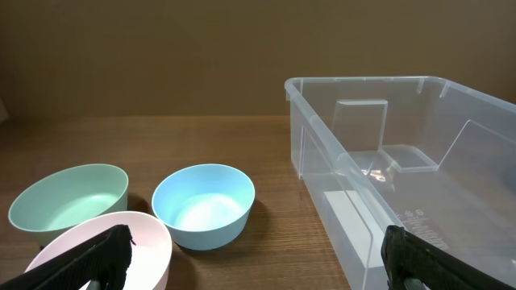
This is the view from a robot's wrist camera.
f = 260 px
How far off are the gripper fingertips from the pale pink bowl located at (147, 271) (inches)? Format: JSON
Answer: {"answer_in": 8.8}
